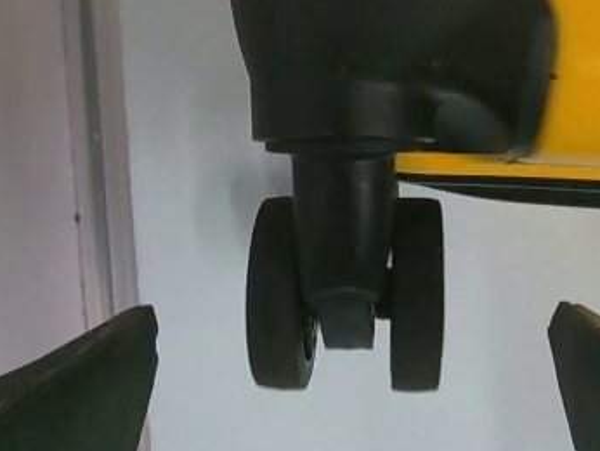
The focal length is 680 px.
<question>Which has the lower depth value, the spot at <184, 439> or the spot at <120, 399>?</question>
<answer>the spot at <120, 399></answer>
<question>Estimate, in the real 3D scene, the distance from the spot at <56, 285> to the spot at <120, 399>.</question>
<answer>10.7 inches</answer>
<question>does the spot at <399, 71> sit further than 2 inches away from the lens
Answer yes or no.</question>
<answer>yes</answer>
